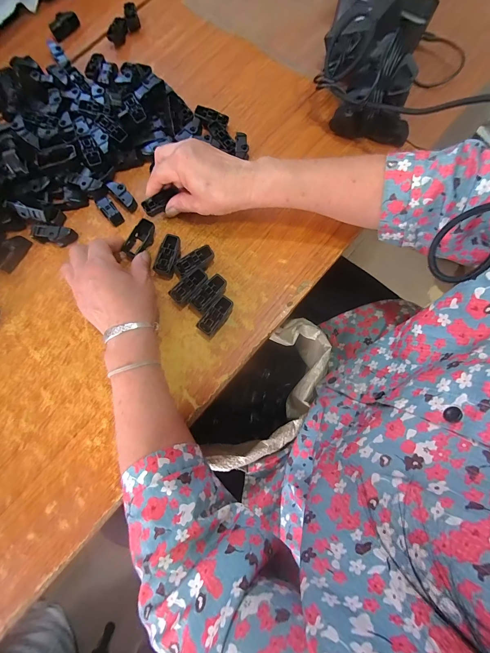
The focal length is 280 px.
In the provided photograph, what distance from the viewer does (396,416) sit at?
0.800 feet

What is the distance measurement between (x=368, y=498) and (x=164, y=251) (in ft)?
1.067

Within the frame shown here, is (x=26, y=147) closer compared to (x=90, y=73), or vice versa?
(x=26, y=147)

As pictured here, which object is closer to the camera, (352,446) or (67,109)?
(352,446)

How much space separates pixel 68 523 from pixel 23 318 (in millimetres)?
246

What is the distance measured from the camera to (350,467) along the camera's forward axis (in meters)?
0.242

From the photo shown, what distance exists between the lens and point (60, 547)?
30.3 cm

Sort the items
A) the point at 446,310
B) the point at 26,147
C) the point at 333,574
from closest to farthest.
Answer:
the point at 333,574 → the point at 446,310 → the point at 26,147

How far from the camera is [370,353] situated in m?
0.352

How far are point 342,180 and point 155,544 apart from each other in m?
0.363

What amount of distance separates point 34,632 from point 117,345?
0.996 m

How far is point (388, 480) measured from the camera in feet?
0.670

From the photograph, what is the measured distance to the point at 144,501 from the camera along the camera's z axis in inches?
9.02

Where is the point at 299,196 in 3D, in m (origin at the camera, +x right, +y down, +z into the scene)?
(0.058, -0.139, 0.304)

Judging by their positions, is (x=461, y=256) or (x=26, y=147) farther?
(x=26, y=147)

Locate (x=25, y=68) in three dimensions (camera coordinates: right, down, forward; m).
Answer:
(-0.326, -0.382, 0.421)

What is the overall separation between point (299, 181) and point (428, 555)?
0.314 m

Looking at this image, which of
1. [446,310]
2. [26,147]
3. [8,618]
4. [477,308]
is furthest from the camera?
[26,147]

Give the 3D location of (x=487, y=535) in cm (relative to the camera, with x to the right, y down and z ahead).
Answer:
(12.5, 10.8, 14.6)

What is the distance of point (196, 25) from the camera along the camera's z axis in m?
0.446

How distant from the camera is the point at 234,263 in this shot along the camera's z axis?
0.368 meters

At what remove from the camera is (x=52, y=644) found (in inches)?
28.86

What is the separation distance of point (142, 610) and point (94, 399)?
0.205 metres
